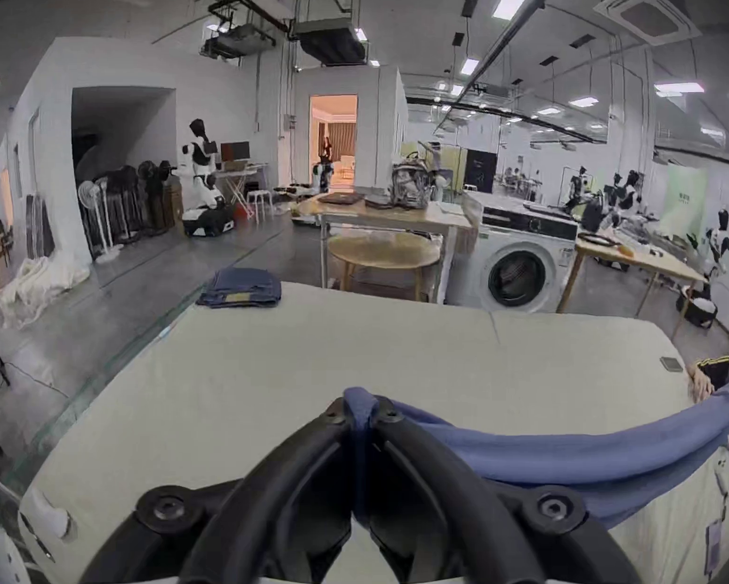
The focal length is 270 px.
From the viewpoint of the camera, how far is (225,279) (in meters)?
0.88

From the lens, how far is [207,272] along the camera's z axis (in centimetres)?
232.3

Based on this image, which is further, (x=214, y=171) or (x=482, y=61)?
(x=482, y=61)

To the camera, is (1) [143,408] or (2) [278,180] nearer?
(1) [143,408]

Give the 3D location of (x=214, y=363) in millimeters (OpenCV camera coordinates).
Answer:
(-371, 181, 586)

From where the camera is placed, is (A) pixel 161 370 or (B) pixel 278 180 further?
(B) pixel 278 180

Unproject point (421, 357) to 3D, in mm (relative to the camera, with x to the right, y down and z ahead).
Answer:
(151, 174, 688)

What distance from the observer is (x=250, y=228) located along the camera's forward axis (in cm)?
350.5

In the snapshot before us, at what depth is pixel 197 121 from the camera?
98.59 inches

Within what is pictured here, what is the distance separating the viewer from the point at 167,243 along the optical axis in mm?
2942

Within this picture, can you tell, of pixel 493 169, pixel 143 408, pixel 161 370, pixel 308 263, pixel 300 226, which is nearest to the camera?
pixel 143 408

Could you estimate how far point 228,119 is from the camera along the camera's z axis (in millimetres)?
4175

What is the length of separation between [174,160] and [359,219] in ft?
13.68

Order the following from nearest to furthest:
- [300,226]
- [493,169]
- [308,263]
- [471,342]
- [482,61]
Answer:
[471,342]
[308,263]
[300,226]
[482,61]
[493,169]

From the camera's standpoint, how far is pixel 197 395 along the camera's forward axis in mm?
495

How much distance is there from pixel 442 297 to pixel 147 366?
1671mm

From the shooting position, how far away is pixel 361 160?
566.2 cm

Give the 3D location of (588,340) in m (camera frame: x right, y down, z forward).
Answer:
(0.800, 0.180, 0.735)

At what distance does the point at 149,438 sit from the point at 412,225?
1369mm

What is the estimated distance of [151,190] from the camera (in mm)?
3126

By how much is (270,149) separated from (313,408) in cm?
596.3

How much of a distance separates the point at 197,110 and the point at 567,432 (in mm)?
5740

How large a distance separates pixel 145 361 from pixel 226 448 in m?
0.36
